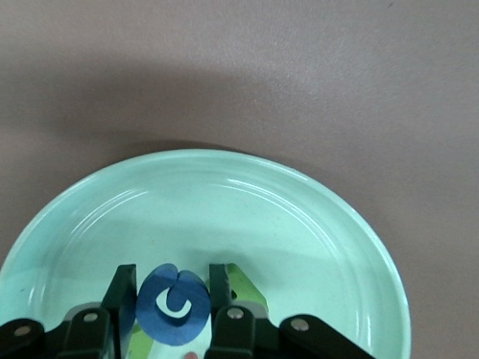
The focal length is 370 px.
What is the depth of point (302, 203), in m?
0.179
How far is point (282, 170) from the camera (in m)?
0.158
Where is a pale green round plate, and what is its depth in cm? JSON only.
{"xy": [190, 209], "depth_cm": 18.6}
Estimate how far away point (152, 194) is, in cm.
18.5
